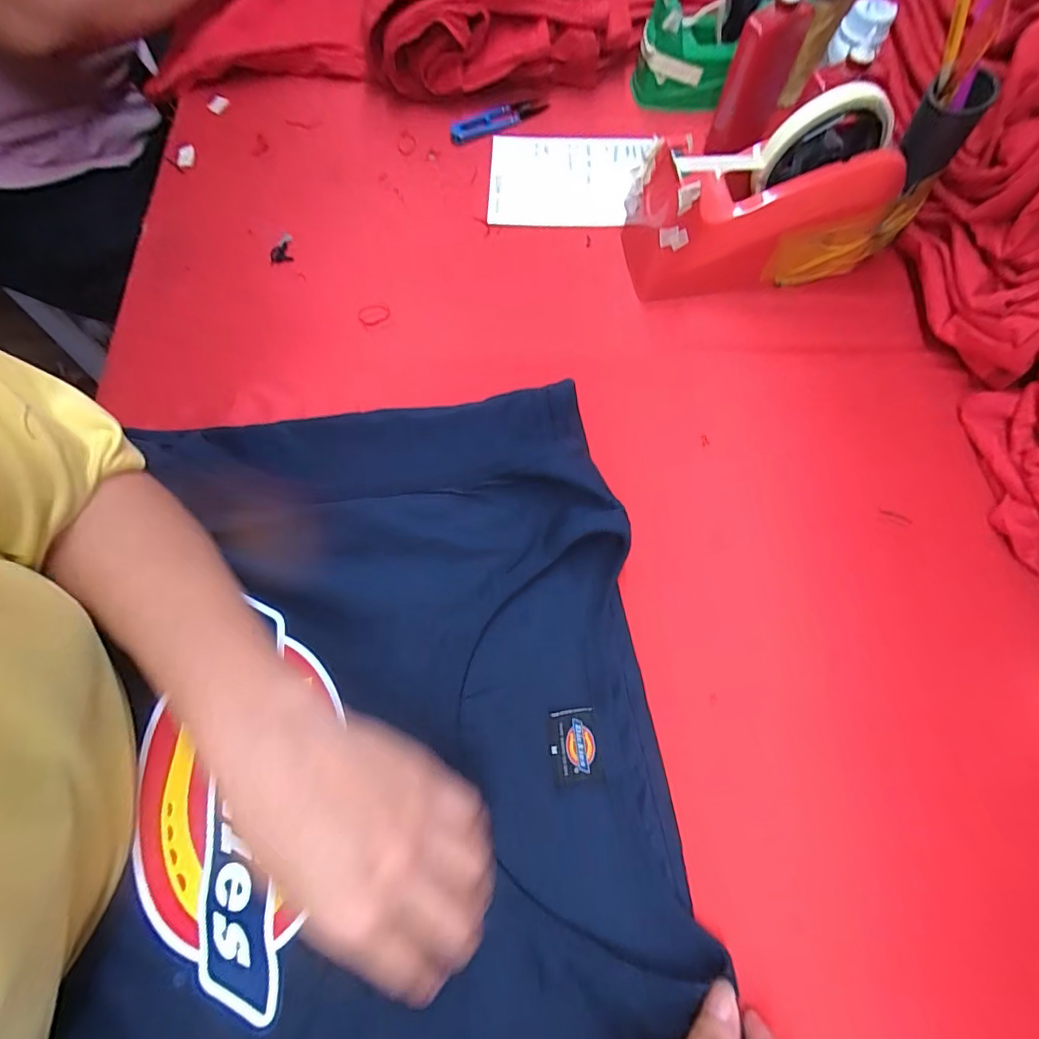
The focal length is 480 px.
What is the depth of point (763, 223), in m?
0.331
